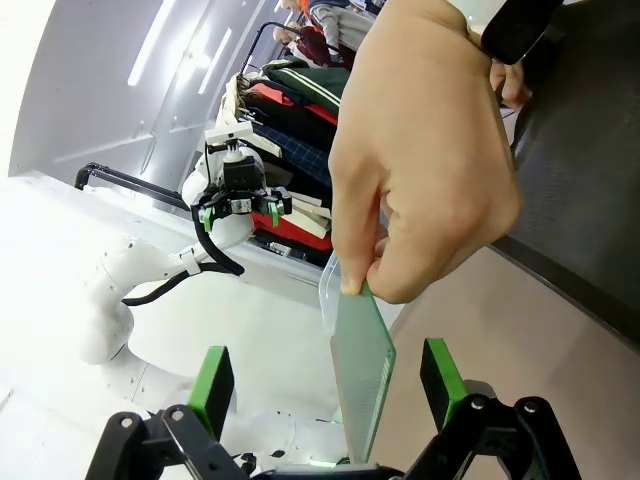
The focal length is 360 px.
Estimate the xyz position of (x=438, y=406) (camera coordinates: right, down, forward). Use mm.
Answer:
(39, 53, 108)

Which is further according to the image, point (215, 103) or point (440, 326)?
point (215, 103)

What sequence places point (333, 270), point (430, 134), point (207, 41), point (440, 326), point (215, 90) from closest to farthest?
1. point (430, 134)
2. point (440, 326)
3. point (333, 270)
4. point (207, 41)
5. point (215, 90)

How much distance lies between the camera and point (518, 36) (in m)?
0.131

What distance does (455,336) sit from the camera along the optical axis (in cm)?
44.2

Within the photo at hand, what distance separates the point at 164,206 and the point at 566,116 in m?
2.192

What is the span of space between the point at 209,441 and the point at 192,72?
16.038ft

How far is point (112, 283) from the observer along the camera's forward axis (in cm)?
65.9

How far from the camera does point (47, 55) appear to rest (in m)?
1.386

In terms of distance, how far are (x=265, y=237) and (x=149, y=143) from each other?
262.2 centimetres

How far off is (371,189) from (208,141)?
0.440 meters

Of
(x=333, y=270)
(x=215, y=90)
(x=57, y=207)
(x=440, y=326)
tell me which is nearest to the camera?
(x=440, y=326)

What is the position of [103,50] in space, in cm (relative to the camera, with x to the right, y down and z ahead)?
(-154.0, -140.4, 196.0)

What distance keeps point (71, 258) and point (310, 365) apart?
57.24 inches

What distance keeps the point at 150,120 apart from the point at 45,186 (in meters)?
2.164

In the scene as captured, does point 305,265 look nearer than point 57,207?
No

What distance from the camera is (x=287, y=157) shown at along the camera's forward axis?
5.454 ft

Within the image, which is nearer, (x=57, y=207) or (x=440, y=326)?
(x=440, y=326)

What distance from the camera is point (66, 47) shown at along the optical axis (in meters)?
1.522

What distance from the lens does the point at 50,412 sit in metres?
1.924

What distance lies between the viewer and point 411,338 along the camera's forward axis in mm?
542

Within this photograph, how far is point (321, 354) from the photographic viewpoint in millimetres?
1948

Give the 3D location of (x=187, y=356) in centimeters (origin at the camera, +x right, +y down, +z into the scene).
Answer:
(-72.8, 59.0, 182.8)
